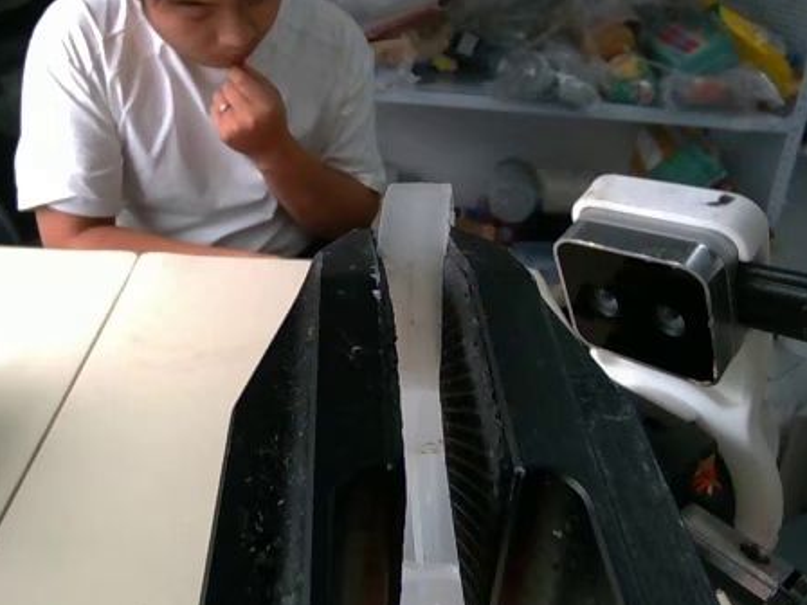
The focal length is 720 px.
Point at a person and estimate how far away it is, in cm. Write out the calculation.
Position in the image: (202, 89)
Endpoints: (39, 24), (364, 38)
Size in the image = sqrt((364 - 39)^2 + (38 - 24)^2) = 325 px
Physical size: about 41.4 cm
Distance = focal length * physical size / size in the image = 720 * 41.4 / 325 = 91.7 cm
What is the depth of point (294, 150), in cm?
85.4
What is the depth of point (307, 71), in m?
0.916
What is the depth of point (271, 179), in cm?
87.2
